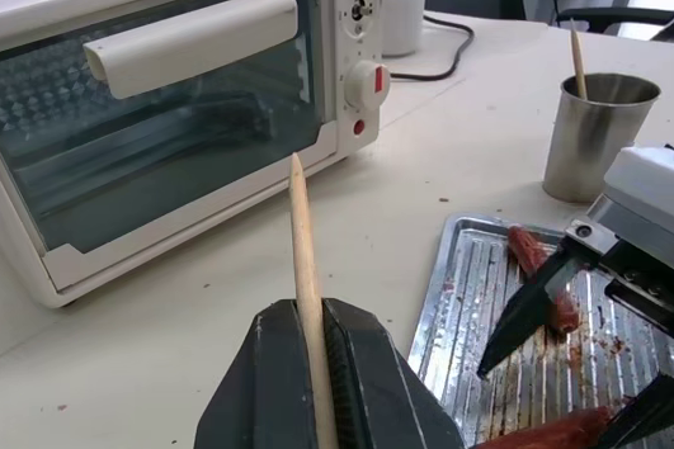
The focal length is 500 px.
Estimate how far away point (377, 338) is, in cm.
7.7
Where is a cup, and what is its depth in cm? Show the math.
Location: (595, 126)
Endpoints: (589, 200), (613, 74)
Apparent span = √((613 − 589)² + (200 − 74)²) = 128 px
True span ≈ 9.6 cm
Depth = focal length × true span / apparent span = 500 × 9.6 / 128 = 37.5 cm
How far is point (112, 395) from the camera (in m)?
0.304
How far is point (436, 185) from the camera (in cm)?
43.1
